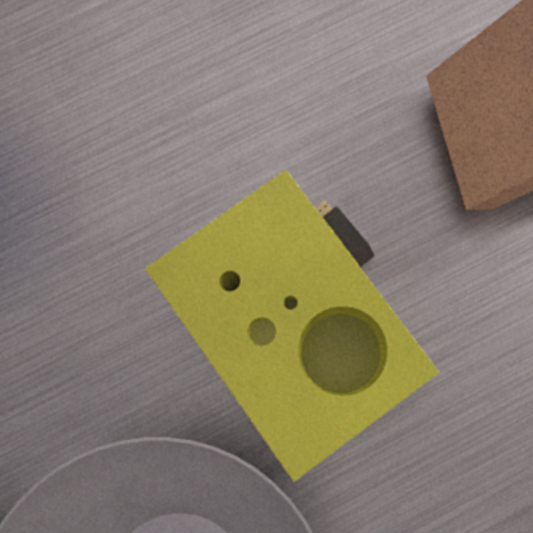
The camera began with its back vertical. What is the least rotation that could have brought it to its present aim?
About 77°

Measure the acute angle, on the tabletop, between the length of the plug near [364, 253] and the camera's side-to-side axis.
About 52°

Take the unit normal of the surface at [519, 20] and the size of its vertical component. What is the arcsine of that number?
About 37°

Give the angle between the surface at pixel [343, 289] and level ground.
About 0°

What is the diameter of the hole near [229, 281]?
About 1 centimetre

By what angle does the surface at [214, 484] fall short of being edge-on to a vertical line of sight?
About 45°

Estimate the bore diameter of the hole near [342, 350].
About 4 centimetres

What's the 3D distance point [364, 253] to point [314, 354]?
About 6 centimetres

